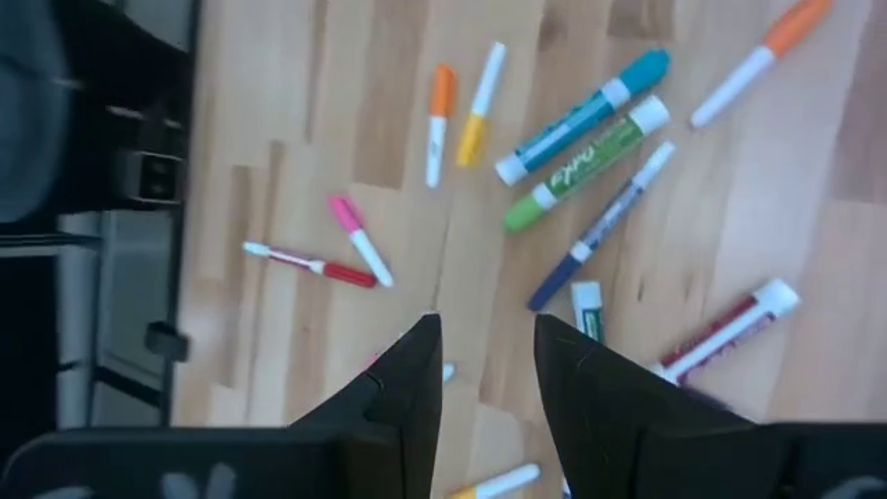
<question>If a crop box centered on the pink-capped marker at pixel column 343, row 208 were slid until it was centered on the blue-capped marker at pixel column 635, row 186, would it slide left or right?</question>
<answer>right</answer>
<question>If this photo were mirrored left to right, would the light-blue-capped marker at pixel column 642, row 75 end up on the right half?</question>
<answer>no</answer>
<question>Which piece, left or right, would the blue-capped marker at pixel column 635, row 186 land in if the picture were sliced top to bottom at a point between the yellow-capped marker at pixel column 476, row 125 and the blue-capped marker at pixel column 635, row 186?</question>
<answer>right</answer>
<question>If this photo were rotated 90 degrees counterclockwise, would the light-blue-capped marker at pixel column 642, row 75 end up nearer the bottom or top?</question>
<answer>top</answer>
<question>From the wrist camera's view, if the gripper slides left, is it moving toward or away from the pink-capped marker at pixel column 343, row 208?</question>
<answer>toward</answer>
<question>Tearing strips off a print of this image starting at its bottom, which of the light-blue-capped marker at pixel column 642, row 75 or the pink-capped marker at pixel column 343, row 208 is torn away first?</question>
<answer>the pink-capped marker</answer>
